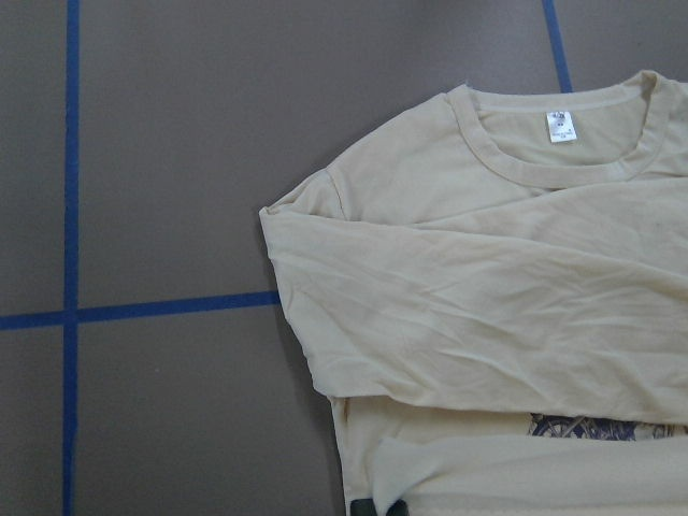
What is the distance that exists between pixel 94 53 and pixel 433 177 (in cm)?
28.7

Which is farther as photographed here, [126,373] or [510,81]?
[510,81]

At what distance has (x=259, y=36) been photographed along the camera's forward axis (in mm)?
408

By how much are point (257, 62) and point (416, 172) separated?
0.156 meters

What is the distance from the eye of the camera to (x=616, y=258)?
38.0cm

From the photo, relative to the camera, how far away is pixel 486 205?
0.388 meters

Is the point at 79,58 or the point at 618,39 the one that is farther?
the point at 618,39

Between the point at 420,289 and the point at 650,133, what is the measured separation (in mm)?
232

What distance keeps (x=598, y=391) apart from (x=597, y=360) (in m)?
0.022

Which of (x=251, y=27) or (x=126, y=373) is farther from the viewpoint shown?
(x=251, y=27)

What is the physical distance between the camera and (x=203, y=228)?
0.374 m

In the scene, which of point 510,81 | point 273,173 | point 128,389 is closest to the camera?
point 128,389

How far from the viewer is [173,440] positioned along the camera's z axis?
13.54 inches

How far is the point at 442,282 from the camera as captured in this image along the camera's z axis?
37.3 centimetres

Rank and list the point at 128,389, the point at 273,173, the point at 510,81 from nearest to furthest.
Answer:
1. the point at 128,389
2. the point at 273,173
3. the point at 510,81

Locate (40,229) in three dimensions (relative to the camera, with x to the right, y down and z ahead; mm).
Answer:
(-224, -23, 367)

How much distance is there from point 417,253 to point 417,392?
0.335 ft

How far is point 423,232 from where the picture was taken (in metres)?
0.379

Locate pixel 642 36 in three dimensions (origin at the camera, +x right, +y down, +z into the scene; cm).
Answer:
(25.6, -19.3, 42.7)

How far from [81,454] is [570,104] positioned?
0.451 m

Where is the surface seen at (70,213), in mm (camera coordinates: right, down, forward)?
(-203, -35, 371)

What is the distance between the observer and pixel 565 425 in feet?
1.169

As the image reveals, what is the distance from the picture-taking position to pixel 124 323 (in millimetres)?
357
